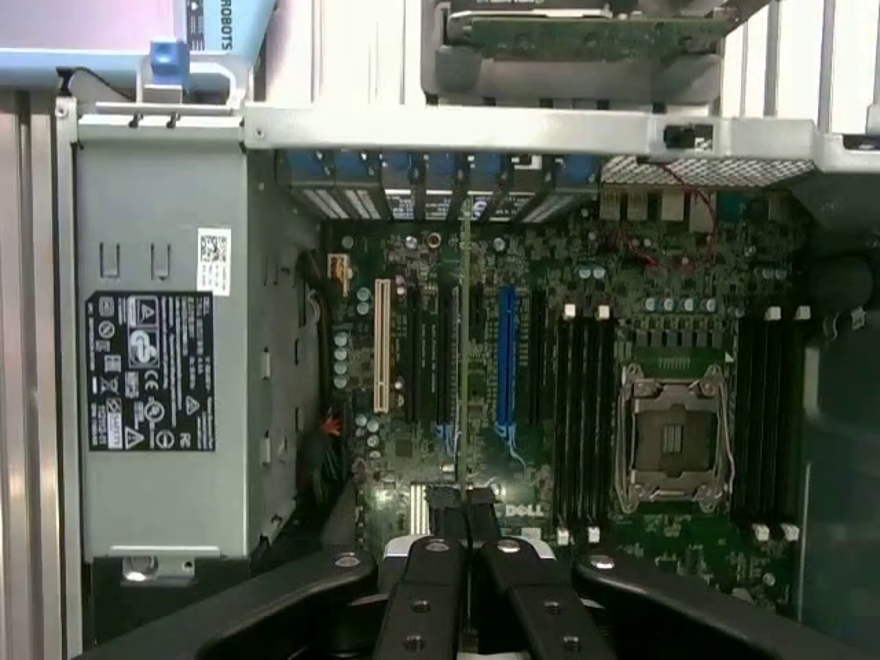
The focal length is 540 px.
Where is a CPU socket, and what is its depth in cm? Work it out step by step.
Location: (674, 457)
Edges: (673, 380), (673, 501)
Size in pixels = 501 - 380 = 121 px
Real size ~ 8.3 cm
Depth = focal length * real size / size in pixels = 540 * 8.3 / 121 = 37.0 cm
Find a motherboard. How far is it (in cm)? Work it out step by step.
Location: (591, 365)
Edges: (333, 383), (795, 403)
Size in pixels = sqrt((795 - 333)**2 + (403 - 383)**2) = 462 px
Real size ~ 31.4 cm
Depth = focal length * real size / size in pixels = 540 * 31.4 / 462 = 36.7 cm
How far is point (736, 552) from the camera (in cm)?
37.5
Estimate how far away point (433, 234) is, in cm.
35.7
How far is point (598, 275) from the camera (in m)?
0.354
